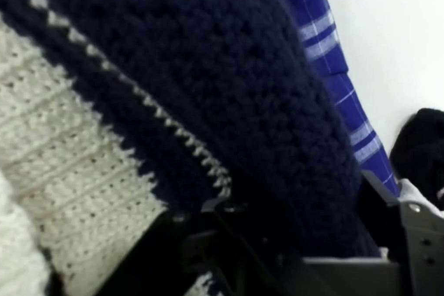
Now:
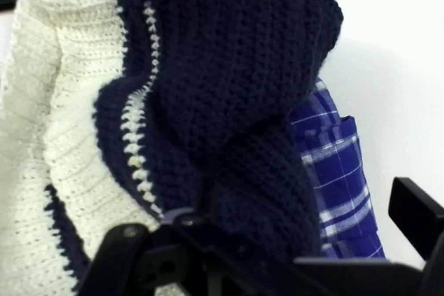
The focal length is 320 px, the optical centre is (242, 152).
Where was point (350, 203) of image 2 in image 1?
[314, 29]
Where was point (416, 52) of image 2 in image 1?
out of view
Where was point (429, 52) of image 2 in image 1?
out of view
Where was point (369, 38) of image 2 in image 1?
out of view
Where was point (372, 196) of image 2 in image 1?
[342, 43]
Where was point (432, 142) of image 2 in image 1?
out of view
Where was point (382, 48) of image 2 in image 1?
out of view
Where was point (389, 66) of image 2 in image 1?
out of view
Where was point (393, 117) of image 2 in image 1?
out of view
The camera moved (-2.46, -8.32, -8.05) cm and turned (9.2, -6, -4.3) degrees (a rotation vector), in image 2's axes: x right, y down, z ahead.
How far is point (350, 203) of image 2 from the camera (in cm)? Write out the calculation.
In image 1: (314, 29)
Lens distortion: small
Without the rotation = (314, 29) rotated by (-9.2, 6, 4.3) degrees = (353, 89)
Shift in y = 89 - 203 = -114 px
Pixels from centre = 89 - 152 = -63 px
Depth = (focal length * move down - pixels from centre * move ahead) / shift = (320 * (-8.32) - (-63) * (-8.05)) / (-114) = (-2662.4 - 507.15) / (-114) = -3169.55 / (-114) = 27.8 cm
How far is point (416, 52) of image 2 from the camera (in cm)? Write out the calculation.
In image 1: out of view, so can't triangulate
Depth ≈ 34.3 cm
